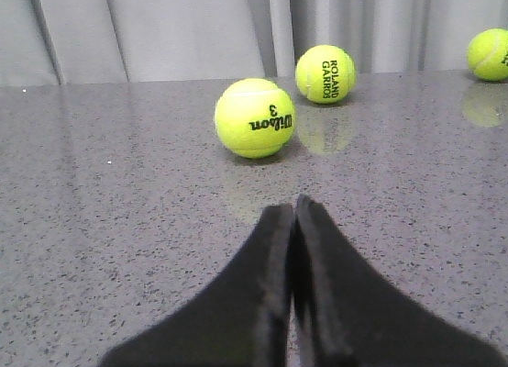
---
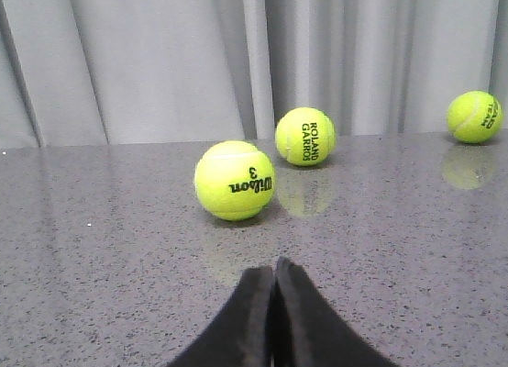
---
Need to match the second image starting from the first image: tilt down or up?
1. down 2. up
2. up

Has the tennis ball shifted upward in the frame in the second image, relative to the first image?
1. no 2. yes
1. no

